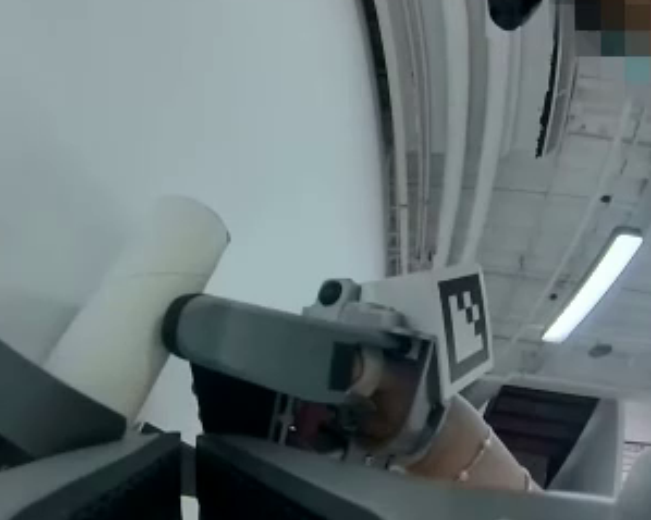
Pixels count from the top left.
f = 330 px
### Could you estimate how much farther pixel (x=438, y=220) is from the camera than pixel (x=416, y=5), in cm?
Just about 87.1cm.

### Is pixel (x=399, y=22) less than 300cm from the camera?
Yes

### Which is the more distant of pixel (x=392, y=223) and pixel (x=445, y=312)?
Looks like pixel (x=392, y=223).

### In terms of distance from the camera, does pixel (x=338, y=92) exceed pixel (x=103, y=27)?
Yes

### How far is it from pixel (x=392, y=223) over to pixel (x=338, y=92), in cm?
Best guess: 140.1cm.

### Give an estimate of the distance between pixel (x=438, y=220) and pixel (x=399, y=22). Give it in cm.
It's about 110.4cm.

